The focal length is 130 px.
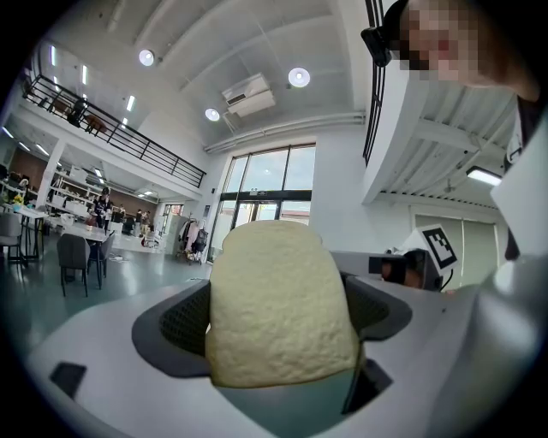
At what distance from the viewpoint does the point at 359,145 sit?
2.775 meters

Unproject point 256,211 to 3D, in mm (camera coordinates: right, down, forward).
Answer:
(-599, -197, 3971)

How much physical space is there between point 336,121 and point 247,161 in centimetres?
338.5

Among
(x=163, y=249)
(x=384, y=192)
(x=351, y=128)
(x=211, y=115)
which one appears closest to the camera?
(x=384, y=192)

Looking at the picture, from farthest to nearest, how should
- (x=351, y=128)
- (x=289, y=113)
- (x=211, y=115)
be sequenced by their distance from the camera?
(x=289, y=113) → (x=211, y=115) → (x=351, y=128)

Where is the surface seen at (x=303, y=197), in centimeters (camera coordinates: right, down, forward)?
(75.1, -56.5, 341.7)

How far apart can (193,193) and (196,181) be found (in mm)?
635

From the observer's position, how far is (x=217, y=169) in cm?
490.3

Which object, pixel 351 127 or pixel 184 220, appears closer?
pixel 351 127

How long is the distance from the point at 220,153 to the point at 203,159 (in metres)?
0.819

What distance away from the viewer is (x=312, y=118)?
306.9 cm

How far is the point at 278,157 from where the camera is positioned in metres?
4.148

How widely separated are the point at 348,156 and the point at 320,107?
87.25 inches

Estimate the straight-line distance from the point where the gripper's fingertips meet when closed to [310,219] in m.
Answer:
2.940

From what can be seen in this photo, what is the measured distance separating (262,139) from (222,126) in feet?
7.006

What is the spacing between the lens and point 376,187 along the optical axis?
1.760m

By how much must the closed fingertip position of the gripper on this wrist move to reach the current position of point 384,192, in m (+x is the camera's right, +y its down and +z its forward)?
(2.360, -0.619, 2.177)

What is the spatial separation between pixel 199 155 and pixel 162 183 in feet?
6.896

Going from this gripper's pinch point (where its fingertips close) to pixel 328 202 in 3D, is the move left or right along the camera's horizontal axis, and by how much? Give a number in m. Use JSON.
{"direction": "right", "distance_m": 1.208}

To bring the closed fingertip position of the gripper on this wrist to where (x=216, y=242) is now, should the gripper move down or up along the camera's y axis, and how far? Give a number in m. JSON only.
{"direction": "down", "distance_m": 0.836}

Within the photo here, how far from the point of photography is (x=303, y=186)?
11.525 feet

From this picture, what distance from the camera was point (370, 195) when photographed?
204.2cm

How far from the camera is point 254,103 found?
3.153 meters

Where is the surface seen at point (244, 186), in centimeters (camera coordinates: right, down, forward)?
(-112.4, -115.4, 449.7)

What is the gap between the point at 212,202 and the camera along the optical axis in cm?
449.8

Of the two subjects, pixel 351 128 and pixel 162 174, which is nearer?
pixel 351 128
